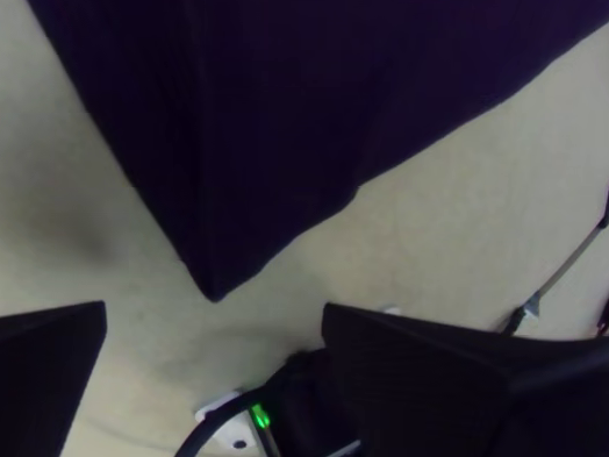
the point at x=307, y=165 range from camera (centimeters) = 14
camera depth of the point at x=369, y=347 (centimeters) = 9
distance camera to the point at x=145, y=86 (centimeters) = 11
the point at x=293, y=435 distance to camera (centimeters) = 16
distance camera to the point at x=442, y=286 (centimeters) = 22
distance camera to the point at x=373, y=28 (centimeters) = 13
